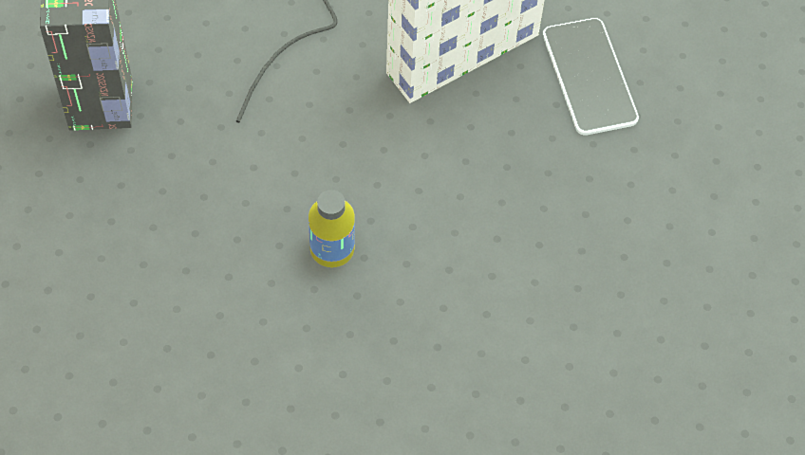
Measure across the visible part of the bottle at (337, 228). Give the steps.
True size ≈ 5.0 cm
Endpoints: (308, 228), (354, 228)
Size in pixels = 354 - 308 = 46 px
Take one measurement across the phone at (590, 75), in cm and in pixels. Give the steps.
True size ≈ 7.8 cm
Endpoints: (561, 86), (619, 65)
Size in pixels = √((619 - 561)² + (86 - 65)²) = 62 px
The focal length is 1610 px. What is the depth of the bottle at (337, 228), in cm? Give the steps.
Depth = focal length · true size / size in pixels = 1610 · 5.0 / 46 = 175.0 cm
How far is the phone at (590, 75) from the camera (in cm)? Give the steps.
Depth = focal length · true size / size in pixels = 1610 · 7.8 / 62 = 202.5 cm
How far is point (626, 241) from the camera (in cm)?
183.8
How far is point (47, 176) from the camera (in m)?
1.86
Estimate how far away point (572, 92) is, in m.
1.93
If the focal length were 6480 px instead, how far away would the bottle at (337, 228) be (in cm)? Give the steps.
Depth = focal length · true size / size in pixels = 6480 · 5.0 / 46 = 704.3 cm
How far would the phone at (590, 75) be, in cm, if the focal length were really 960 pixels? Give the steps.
Depth = focal length · true size / size in pixels = 960 · 7.8 / 62 = 120.8 cm
